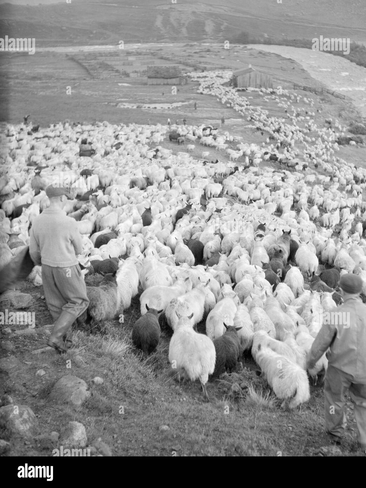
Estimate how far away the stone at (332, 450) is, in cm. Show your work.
Opposite edges: (319, 451), (341, 450)
Real size ≈ 21.9 cm
Apparent size = √((341 - 319)² + (451 - 450)²) = 22 px
Focal length ≈ 450 px
Distance = focal length × real size / apparent size = 450 × 21.9 / 22 = 448.0 cm
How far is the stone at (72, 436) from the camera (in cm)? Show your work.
Opposite edges: (59, 439), (87, 439)
Real size ≈ 24.6 cm
Apparent size = 87 - 59 = 28 px
Distance = focal length × real size / apparent size = 450 × 24.6 / 28 = 395.4 cm
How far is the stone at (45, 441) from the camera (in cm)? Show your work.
Opposite edges: (34, 439), (58, 439)
Real size ≈ 20.8 cm
Apparent size = 58 - 34 = 24 px
Distance = focal length × real size / apparent size = 450 × 20.8 / 24 = 390.0 cm
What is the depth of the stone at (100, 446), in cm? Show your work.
Opposite edges: (94, 439), (111, 456)
Real size ≈ 21.1 cm
Apparent size = √((111 - 94)² + (456 - 439)²) = 24 px
Distance = focal length × real size / apparent size = 450 × 21.1 / 24 = 395.6 cm
